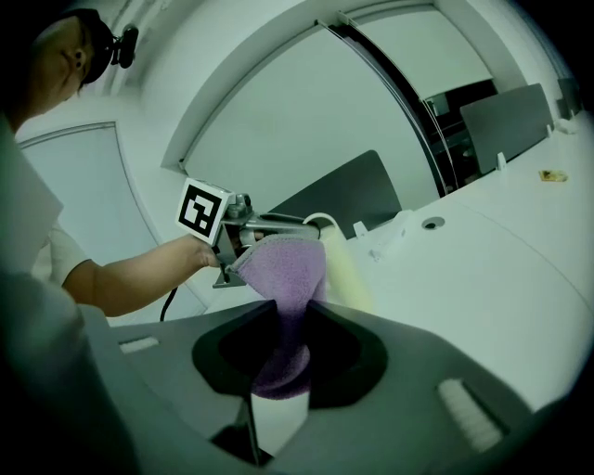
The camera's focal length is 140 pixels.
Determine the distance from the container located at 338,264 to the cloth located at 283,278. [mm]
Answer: approximately 117 mm
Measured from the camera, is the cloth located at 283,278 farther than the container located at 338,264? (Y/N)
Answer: N
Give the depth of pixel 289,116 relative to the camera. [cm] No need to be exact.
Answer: approximately 55 cm
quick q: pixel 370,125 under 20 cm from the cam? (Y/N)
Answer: N
